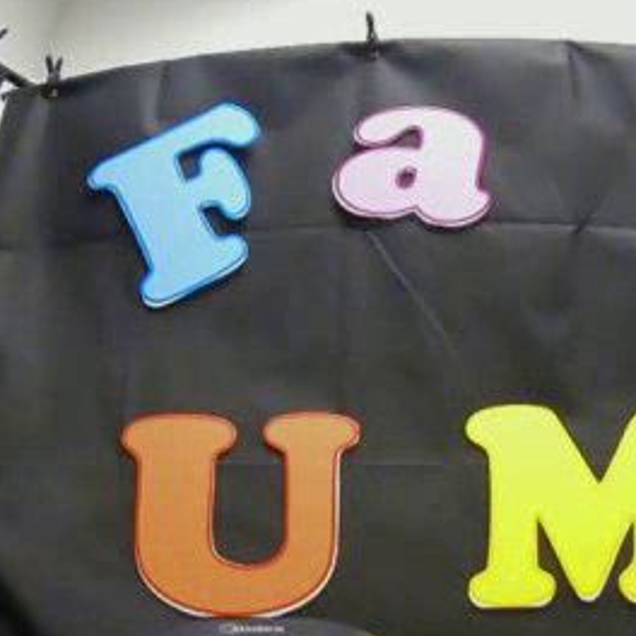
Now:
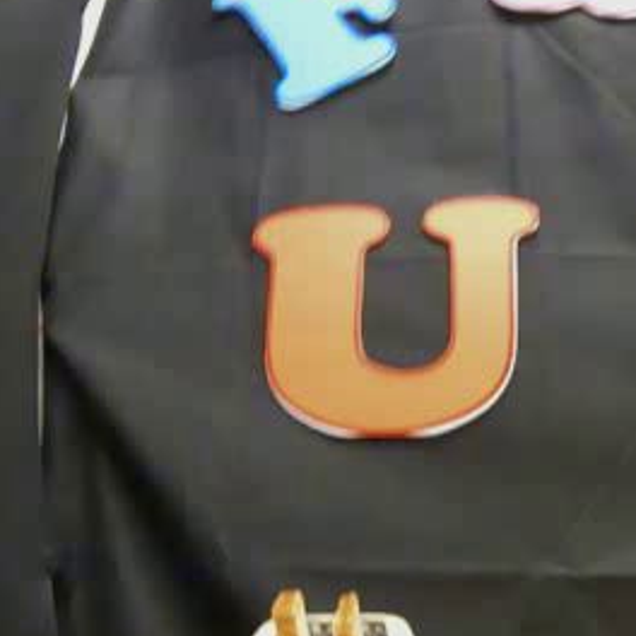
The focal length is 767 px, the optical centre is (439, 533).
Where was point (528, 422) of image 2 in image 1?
[347, 606]
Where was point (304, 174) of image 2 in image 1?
[165, 376]
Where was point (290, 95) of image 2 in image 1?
[153, 293]
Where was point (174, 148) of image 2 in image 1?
[53, 335]
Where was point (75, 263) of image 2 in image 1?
out of view
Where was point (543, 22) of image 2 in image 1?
[378, 228]
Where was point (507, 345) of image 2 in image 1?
[329, 546]
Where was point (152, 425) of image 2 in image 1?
[43, 598]
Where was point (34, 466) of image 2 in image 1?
out of view
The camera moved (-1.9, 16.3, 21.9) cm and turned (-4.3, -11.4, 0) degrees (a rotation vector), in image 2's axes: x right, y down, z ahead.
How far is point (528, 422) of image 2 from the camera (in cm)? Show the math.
Match in image 1: (347, 606)
Lens distortion: too large to triangulate
Estimated depth ≈ 78.2 cm
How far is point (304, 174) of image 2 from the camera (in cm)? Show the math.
Match in image 1: (165, 376)
Lens distortion: too large to triangulate
Estimated depth ≈ 80.8 cm
